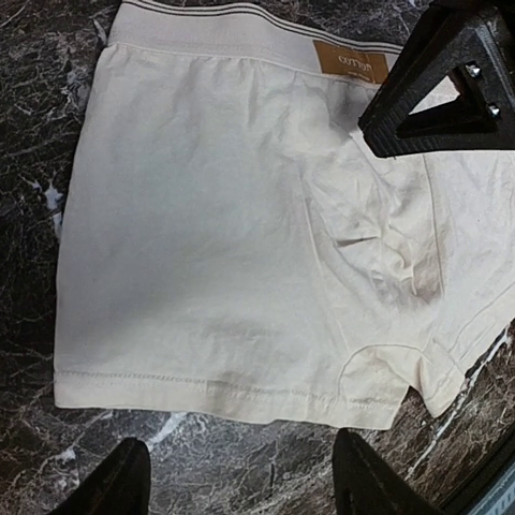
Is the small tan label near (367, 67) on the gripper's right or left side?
Right.
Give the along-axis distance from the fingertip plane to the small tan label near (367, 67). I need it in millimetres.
Approx. 171 millimetres.
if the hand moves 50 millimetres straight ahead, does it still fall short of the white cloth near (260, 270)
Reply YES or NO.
YES
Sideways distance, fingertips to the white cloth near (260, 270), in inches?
Close to 0.4 inches right.
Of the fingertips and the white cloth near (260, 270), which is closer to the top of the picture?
The white cloth near (260, 270) is nearer the top of the picture than the fingertips.
